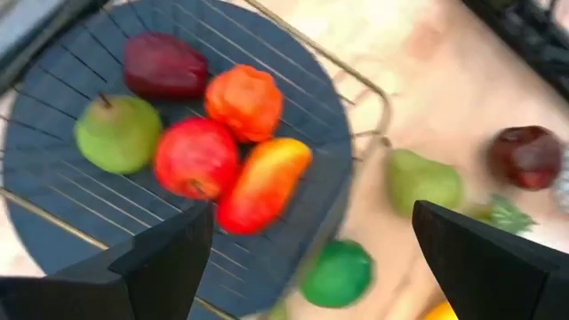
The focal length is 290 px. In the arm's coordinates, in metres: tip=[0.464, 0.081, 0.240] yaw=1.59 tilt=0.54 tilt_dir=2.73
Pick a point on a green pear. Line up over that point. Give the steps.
Green pear: pixel (119, 124)
Going straight down, the gripper lands at: (254, 207)
Error right in the picture ≈ -0.120 m
Error up in the picture ≈ 0.072 m
Picture right, in the arm's axes = (cos(yaw), sin(yaw)) = (cos(1.59), sin(1.59)) = (-0.019, 1.000)
Picture up, in the arm's axes = (-sin(yaw), cos(yaw)) = (-1.000, -0.019)
Move = error right · picture right + error up · picture up = -0.120 · (-0.019, 1.000) + 0.072 · (-1.000, -0.019) = (-0.070, -0.121) m
Goal = tip + move = (0.464, 0.081) + (-0.070, -0.121) = (0.394, -0.040) m
Length of the move = √((-0.070)² + (-0.121)²) = 0.140 m
Lined up to begin with (within 0.02 m)? 0.140 ≥ 0.02, so no
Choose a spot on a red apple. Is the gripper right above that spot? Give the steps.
Red apple: pixel (196, 160)
Going straight down, the gripper lands at: (254, 207)
Error right in the picture ≈ -0.054 m
Error up in the picture ≈ 0.043 m
Picture right, in the arm's axes = (cos(yaw), sin(yaw)) = (cos(1.59), sin(1.59)) = (-0.019, 1.000)
Picture up, in the arm's axes = (-sin(yaw), cos(yaw)) = (-1.000, -0.019)
Move = error right · picture right + error up · picture up = -0.054 · (-0.019, 1.000) + 0.043 · (-1.000, -0.019) = (-0.042, -0.055) m
Goal = tip + move = (0.464, 0.081) + (-0.042, -0.055) = (0.422, 0.026) m
Length of the move = √((-0.042)² + (-0.055)²) = 0.069 m
Lined up (within 0.02 m)? 0.069 ≥ 0.02, so no
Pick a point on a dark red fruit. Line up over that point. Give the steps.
Dark red fruit: pixel (524, 151)
Going straight down, the gripper lands at: (254, 207)
Error right in the picture ≈ 0.332 m
Error up in the picture ≈ 0.066 m
Picture right, in the arm's axes = (cos(yaw), sin(yaw)) = (cos(1.59), sin(1.59)) = (-0.019, 1.000)
Picture up, in the arm's axes = (-sin(yaw), cos(yaw)) = (-1.000, -0.019)
Move = error right · picture right + error up · picture up = 0.332 · (-0.019, 1.000) + 0.066 · (-1.000, -0.019) = (-0.072, 0.331) m
Goal = tip + move = (0.464, 0.081) + (-0.072, 0.331) = (0.392, 0.412) m
Length of the move = √((-0.072)² + 0.331²) = 0.339 m
Lined up to begin with (within 0.02 m)? 0.339 ≥ 0.02, so no
